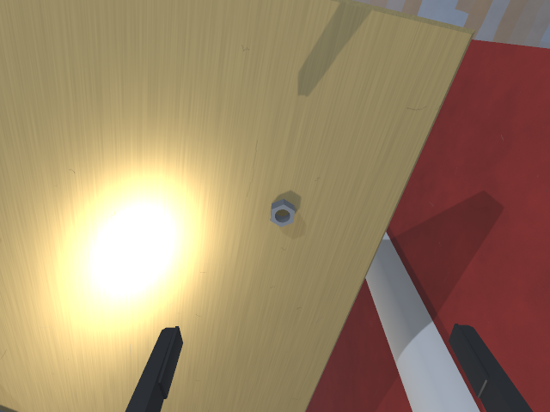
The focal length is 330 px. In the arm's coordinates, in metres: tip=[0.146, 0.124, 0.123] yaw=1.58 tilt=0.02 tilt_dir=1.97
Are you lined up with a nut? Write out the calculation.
Nut: at (285, 218)
Where the gripper would land: (298, 208)
Gap right in the picture ≈ -0.007 m
Gap up in the picture ≈ -0.005 m
Picture right, in the arm's axes = (cos(yaw), sin(yaw)) = (cos(1.58), sin(1.58)) = (-0.009, 1.000)
Picture up, in the arm's axes = (-sin(yaw), cos(yaw)) = (-1.000, -0.009)
Move = gap right × picture right + gap up × picture up = -0.007 × (-0.009, 1.000) + (-0.005) × (-1.000, -0.009) = (0.005, -0.007) m
Target = tip + move = (0.146, 0.124) + (0.005, -0.007) = (0.151, 0.117) m
Distance to move = √(0.005² + (-0.007)²) = 0.009 m
Lined up (within 0.02 m)? 0.009 < 0.02, so yes
